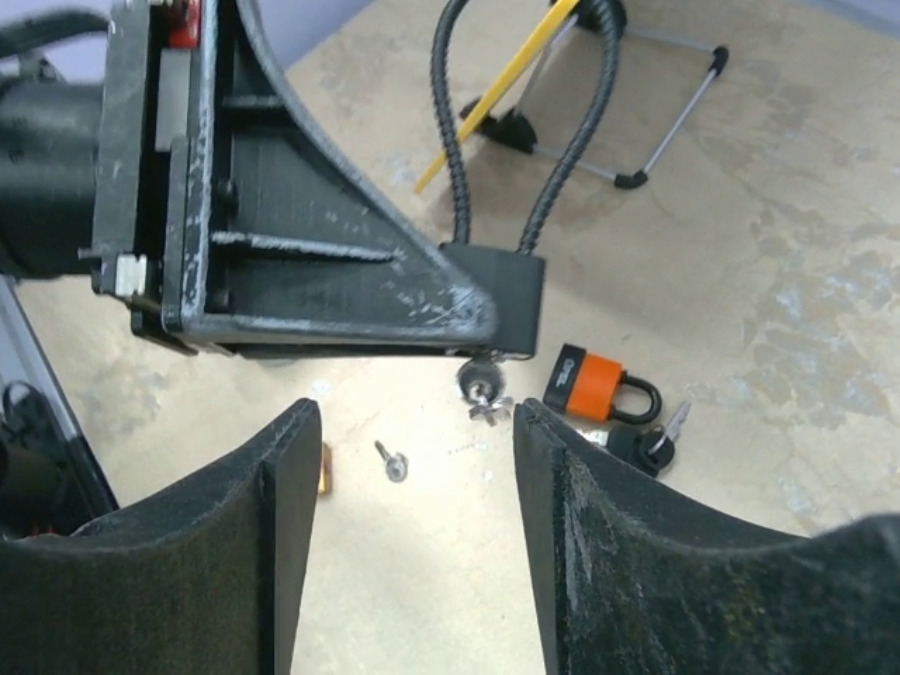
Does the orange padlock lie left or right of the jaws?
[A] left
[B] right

[B] right

